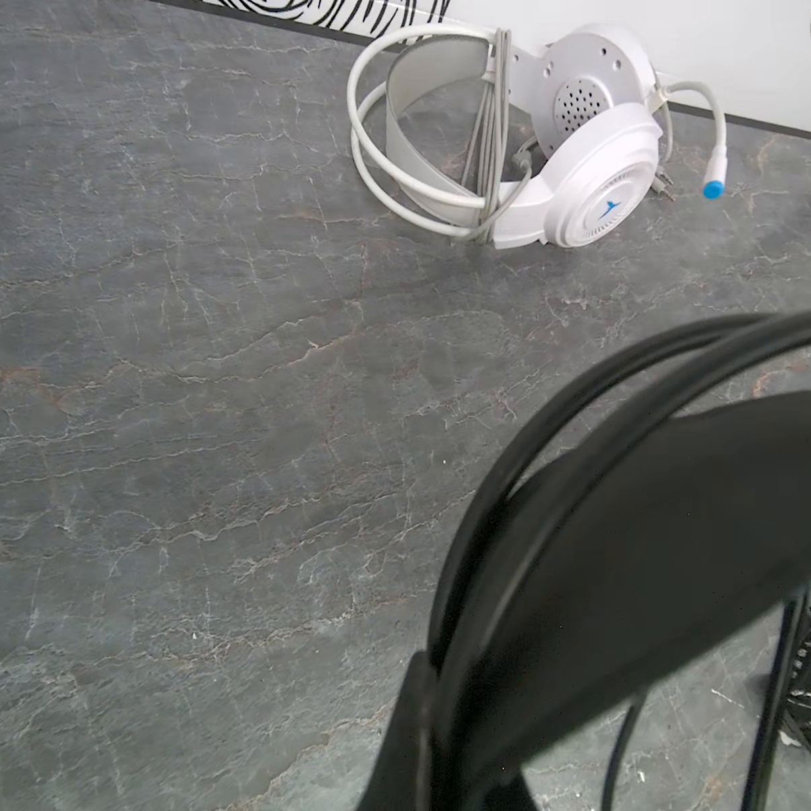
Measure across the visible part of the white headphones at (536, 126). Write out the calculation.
Real size ≈ 14.3 cm
Edges: (536, 55), (536, 241)
Size in pixels = 241 − 55 = 186 px
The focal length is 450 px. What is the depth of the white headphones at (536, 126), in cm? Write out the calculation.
Distance = focal length × real size ÷ size in pixels = 450 × 14.3 ÷ 186 = 34.6 cm
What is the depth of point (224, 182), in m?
0.304
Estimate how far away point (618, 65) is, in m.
0.313
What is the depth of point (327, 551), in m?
0.247
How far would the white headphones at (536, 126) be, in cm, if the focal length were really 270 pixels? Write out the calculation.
Distance = focal length × real size ÷ size in pixels = 270 × 14.3 ÷ 186 = 20.8 cm
